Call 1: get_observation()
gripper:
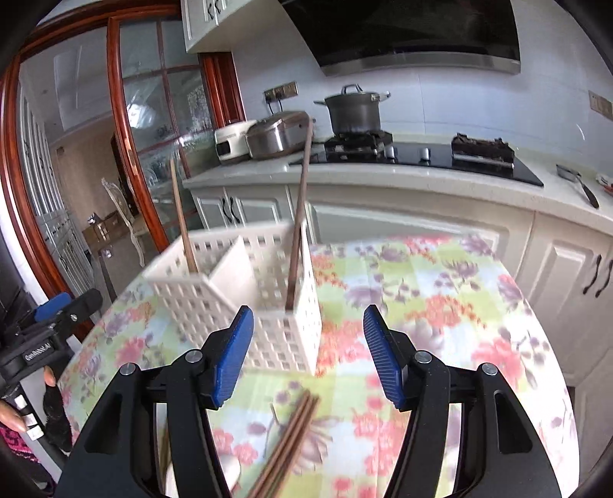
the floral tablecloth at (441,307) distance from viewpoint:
28.0 cm.
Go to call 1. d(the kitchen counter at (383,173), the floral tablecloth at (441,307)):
37.0 cm.
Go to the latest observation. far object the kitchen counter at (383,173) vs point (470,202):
The kitchen counter at (383,173).
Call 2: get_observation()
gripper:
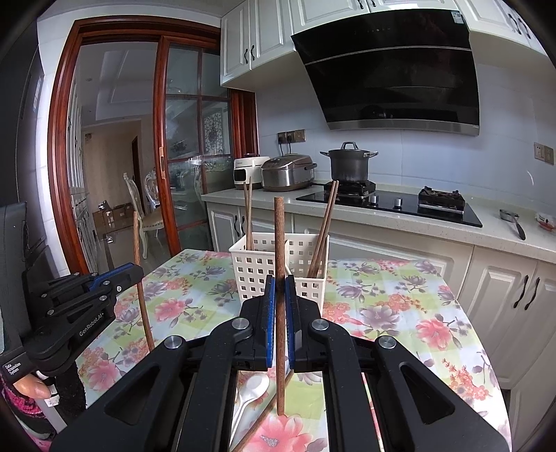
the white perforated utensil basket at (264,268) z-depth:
32.2 cm.
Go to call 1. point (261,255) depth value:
24.7 cm.
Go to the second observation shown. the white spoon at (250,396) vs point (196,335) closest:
The white spoon at (250,396).
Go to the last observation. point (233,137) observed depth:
168.2 cm.
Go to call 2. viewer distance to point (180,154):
139.6 cm.
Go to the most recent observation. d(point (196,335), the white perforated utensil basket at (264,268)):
18.4 cm.
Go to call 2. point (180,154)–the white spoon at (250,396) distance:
157.3 cm.
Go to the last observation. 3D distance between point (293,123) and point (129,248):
303.6 cm.
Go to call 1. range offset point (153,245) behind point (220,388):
258.8 cm.
